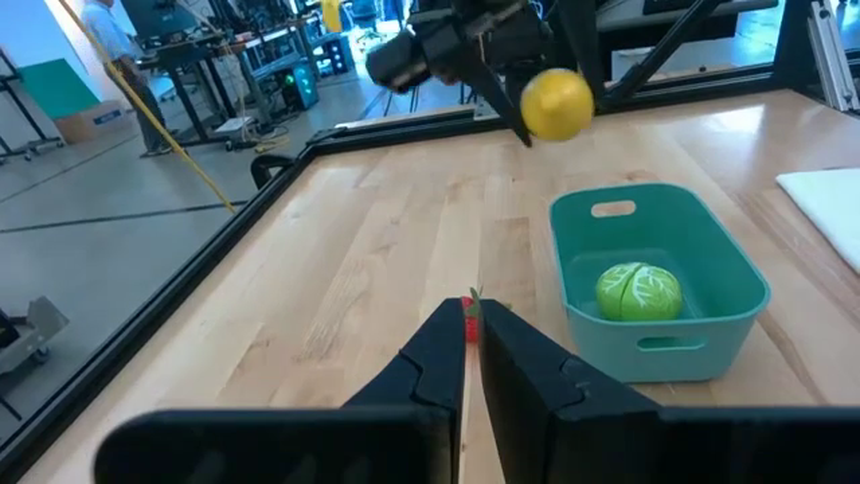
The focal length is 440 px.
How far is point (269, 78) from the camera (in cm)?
422.6
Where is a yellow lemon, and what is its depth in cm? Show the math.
Pixel: (556, 101)
Edge pixels: (520, 104), (593, 104)
Apparent size = 593 - 520 = 73 px
Physical size ≈ 4.0 cm
Distance from the camera = focal length * physical size / apparent size = 440 * 4.0 / 73 = 24.1 cm
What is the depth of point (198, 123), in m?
3.85
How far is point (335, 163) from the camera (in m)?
0.69
